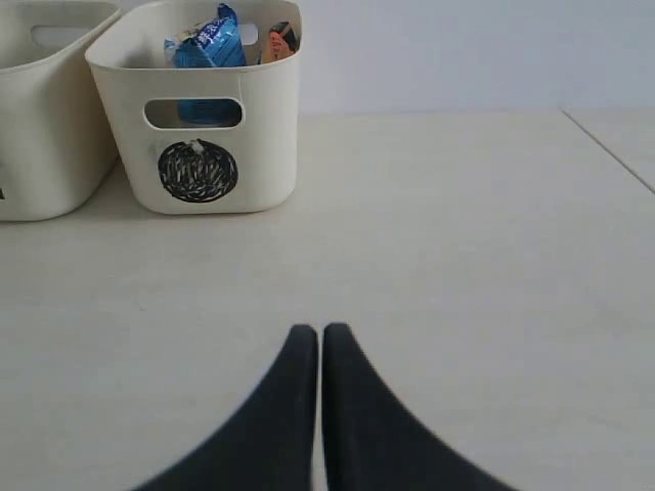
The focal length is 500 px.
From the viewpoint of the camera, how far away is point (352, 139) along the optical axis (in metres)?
0.63

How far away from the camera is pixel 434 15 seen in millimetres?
612

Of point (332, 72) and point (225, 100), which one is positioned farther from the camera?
point (332, 72)

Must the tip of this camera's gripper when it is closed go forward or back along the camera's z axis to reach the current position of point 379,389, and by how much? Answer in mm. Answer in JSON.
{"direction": "back", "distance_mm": 33}

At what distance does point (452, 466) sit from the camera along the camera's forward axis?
2.55 inches

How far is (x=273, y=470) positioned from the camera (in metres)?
0.06

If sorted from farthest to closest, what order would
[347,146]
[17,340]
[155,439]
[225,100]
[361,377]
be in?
[347,146]
[225,100]
[17,340]
[155,439]
[361,377]

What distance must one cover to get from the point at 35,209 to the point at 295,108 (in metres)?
0.25

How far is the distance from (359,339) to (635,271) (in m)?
0.24

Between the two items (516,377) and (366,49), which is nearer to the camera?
(516,377)

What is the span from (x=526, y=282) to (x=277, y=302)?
19.8cm

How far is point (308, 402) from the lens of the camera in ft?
0.27

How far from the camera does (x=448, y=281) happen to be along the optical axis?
0.41 m

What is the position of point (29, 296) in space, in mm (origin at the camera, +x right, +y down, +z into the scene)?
(-230, 56, 394)

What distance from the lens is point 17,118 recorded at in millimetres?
409

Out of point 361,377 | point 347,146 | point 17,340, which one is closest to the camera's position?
point 361,377

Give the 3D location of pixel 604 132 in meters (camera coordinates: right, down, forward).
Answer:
(0.348, -0.114, 0.638)

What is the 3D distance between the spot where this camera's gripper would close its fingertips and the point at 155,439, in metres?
0.22

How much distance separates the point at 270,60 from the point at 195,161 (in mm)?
112

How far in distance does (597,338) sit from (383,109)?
1.378 ft

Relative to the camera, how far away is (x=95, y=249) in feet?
1.45

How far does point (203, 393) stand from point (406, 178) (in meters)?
0.32

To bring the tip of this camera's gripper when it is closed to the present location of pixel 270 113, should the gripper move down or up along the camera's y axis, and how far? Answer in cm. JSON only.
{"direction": "up", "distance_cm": 12.6}

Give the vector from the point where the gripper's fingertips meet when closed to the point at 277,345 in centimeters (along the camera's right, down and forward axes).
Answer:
(-3.3, 5.3, 23.1)

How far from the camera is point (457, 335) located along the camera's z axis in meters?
0.36

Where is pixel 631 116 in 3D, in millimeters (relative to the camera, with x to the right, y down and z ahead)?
(408, -144, 680)

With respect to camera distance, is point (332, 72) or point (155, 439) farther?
point (332, 72)
